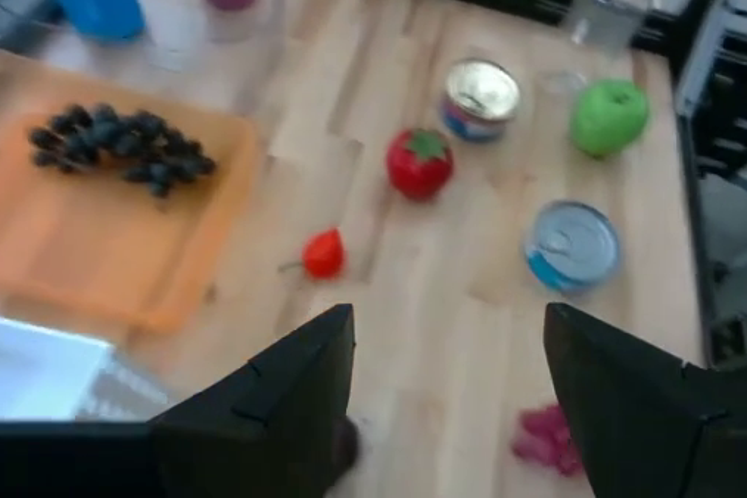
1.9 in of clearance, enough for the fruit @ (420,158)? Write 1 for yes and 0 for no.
0
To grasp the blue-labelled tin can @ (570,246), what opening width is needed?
Around 3.2 in across.
